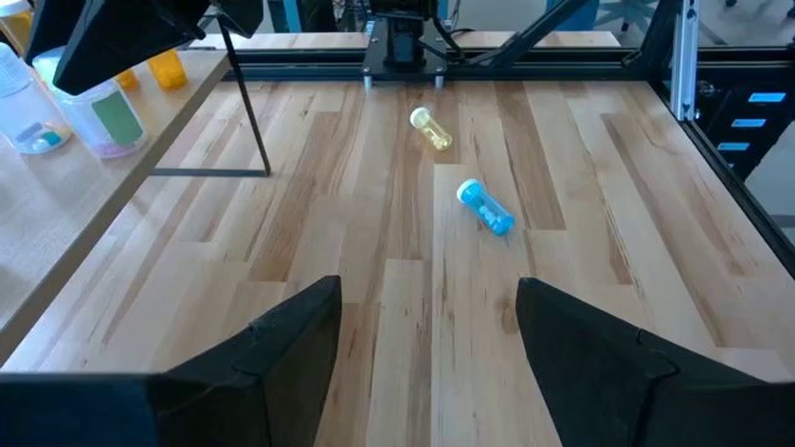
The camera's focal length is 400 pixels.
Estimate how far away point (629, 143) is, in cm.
49.6
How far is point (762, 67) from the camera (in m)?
0.568
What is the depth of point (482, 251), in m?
0.387
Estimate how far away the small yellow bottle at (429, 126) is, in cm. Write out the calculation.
True size ≈ 6.5 cm
Edges: (414, 111), (449, 146)
Size in pixels = √((449 - 414)² + (146 - 111)²) = 49 px
Distance from the camera = focal length × true size / size in pixels = 400 × 6.5 / 49 = 53.1 cm
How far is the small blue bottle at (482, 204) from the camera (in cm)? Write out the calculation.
True size ≈ 6.7 cm
Edges: (462, 184), (509, 230)
Size in pixels = √((509 - 462)² + (230 - 184)²) = 66 px
Distance from the camera = focal length × true size / size in pixels = 400 × 6.7 / 66 = 40.6 cm
